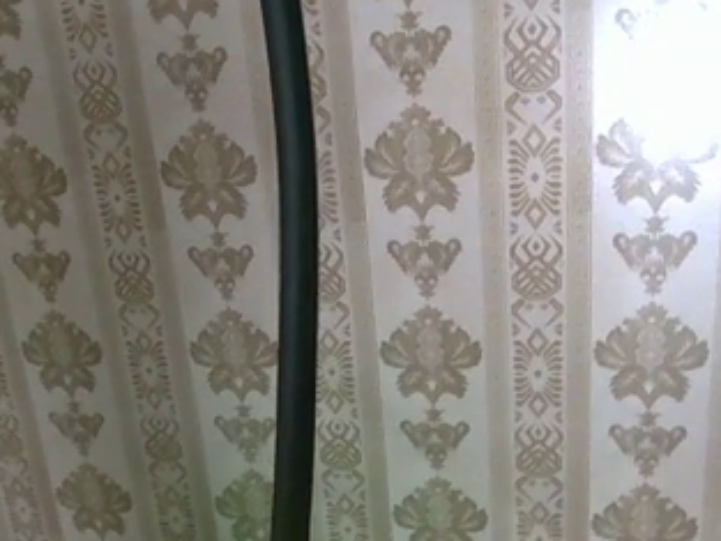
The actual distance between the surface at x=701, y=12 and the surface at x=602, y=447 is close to 286 millimetres.
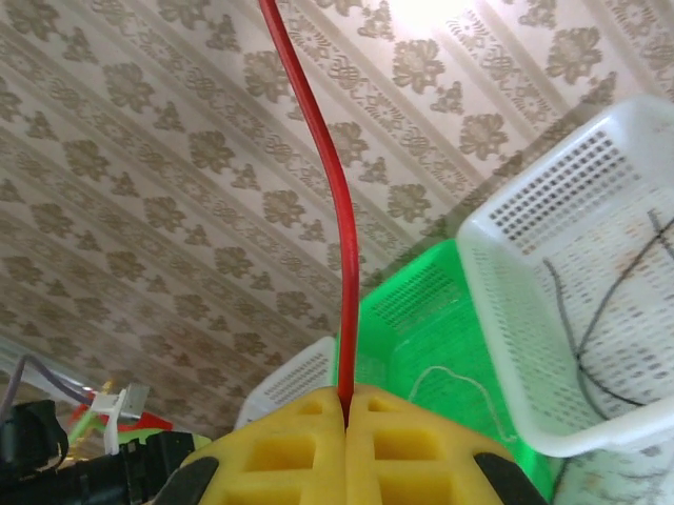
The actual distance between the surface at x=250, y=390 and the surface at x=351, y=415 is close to 881 millimetres.
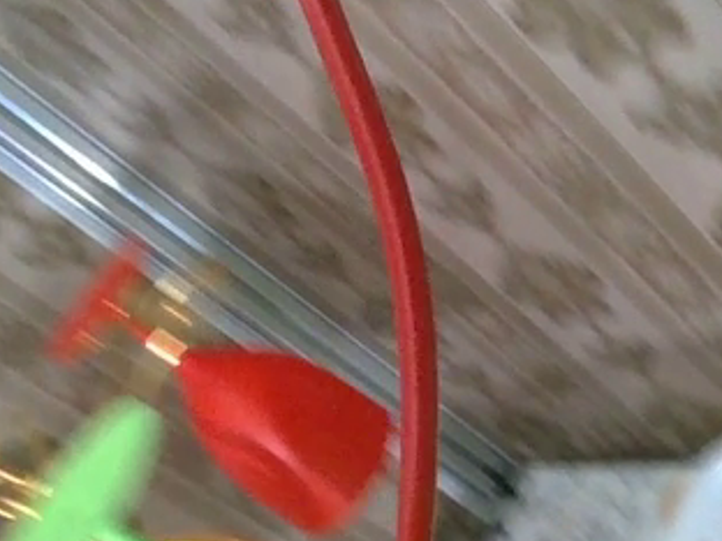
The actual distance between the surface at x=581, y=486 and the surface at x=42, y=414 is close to 357 millimetres.
